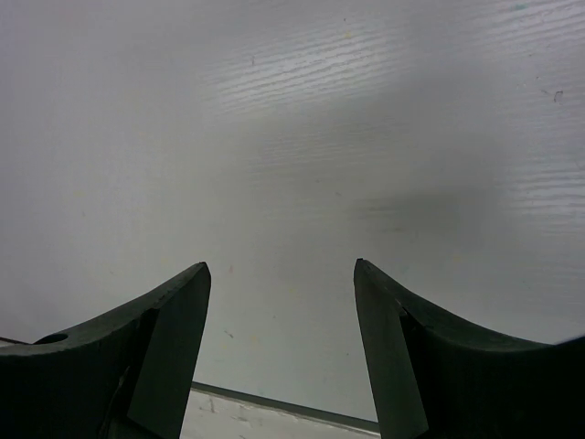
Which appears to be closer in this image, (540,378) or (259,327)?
(540,378)

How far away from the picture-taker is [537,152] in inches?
7.10

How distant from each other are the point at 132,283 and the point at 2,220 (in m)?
0.192

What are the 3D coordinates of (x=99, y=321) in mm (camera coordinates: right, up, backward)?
(-47, -24, -87)

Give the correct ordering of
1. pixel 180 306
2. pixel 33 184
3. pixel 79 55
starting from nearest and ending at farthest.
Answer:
pixel 180 306 < pixel 79 55 < pixel 33 184

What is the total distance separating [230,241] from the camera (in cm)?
28.1

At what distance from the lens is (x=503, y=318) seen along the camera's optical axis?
21.9 cm

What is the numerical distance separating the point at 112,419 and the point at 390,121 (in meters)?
0.187

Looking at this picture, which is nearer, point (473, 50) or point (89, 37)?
point (473, 50)

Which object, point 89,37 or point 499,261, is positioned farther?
point 89,37

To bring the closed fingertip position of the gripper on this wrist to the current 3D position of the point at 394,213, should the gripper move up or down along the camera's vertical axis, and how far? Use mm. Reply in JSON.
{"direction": "up", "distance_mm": 24}

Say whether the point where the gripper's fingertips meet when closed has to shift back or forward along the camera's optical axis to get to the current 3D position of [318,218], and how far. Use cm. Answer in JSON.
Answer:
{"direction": "forward", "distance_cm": 9.5}

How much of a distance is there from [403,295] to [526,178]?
0.430ft

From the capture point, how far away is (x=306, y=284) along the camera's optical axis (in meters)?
0.268

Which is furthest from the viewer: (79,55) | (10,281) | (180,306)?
(10,281)

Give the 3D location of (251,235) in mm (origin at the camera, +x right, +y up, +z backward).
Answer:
(-32, -10, -271)

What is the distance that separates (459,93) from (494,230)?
3.06 inches

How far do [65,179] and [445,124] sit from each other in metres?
0.328

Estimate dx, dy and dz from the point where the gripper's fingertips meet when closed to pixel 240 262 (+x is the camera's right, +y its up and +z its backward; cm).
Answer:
(-3.7, -1.2, -13.6)

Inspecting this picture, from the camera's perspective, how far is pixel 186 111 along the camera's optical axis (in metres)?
0.256

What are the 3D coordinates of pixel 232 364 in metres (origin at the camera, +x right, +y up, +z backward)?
(-0.057, -0.132, -0.335)

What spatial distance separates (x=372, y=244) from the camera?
0.235 m

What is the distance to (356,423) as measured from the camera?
29.9 centimetres

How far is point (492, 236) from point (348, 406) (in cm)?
18.4

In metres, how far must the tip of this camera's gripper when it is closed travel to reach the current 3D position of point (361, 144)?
0.103

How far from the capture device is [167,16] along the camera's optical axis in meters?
0.234

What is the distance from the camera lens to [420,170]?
0.207m
